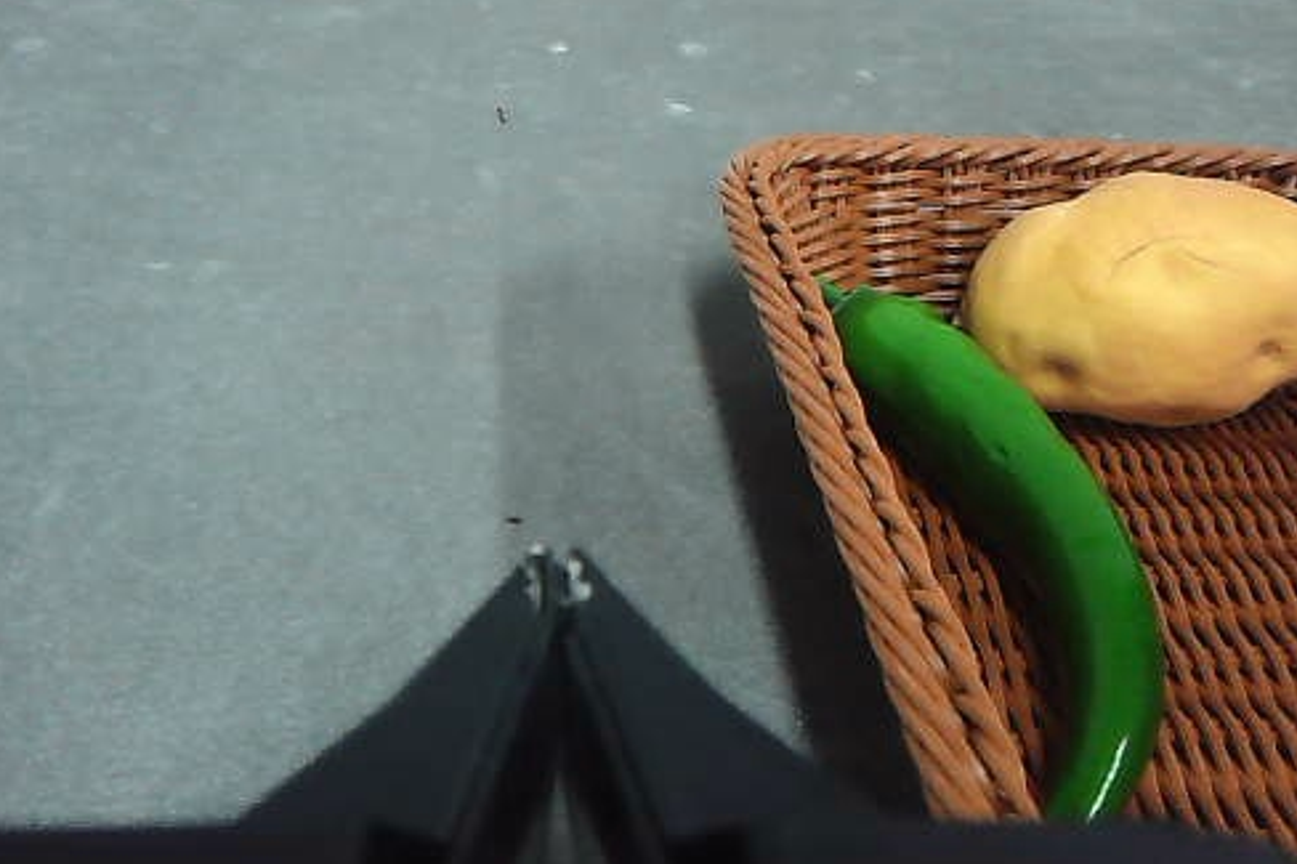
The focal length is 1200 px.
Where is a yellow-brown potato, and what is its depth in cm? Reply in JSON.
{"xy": [1160, 299], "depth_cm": 29.0}
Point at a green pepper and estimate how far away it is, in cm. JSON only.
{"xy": [958, 418], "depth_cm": 28.5}
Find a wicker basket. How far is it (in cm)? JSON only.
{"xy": [1255, 511], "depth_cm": 30.0}
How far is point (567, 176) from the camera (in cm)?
46.2
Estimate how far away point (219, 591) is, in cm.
27.9
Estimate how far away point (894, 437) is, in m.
0.307
